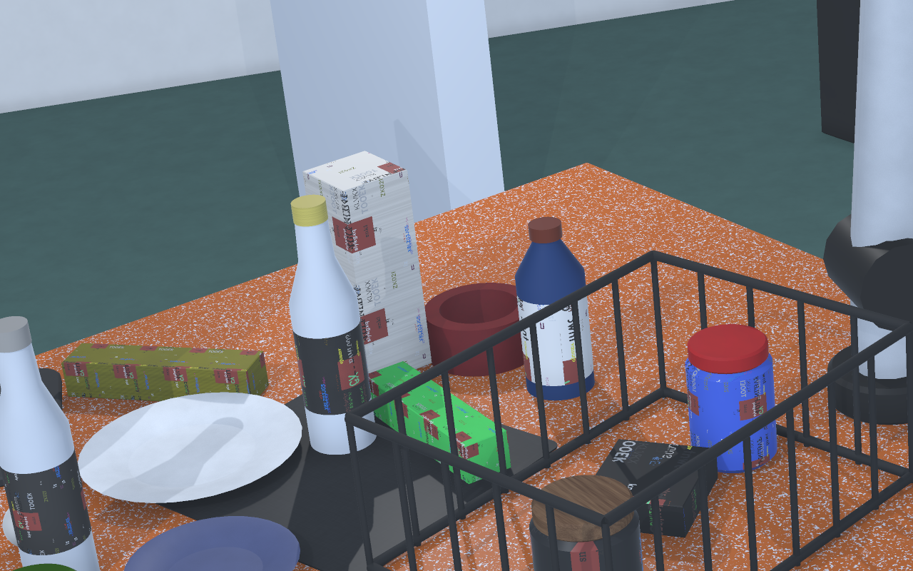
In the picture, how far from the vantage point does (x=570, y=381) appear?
1.893 meters

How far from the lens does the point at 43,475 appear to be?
1.639 meters

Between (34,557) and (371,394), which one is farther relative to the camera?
(371,394)

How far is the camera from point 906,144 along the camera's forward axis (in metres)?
1.707

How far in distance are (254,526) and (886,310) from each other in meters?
0.559

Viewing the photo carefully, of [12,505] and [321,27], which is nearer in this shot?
[12,505]

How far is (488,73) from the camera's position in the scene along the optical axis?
3.513 metres

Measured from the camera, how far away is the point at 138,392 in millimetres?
1989

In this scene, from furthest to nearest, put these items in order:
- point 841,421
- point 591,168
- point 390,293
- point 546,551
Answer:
point 591,168 > point 390,293 > point 841,421 > point 546,551

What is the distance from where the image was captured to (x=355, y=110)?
3740 mm

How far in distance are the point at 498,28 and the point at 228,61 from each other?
0.662 m

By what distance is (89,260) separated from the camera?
406.8 cm

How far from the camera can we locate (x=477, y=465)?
1.506 metres

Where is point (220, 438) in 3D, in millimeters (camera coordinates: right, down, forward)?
(-214, 139, 1892)

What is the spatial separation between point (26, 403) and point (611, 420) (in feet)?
1.691

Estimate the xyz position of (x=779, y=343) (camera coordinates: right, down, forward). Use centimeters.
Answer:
(30.3, 5.5, 195.5)

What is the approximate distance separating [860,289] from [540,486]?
0.315 meters
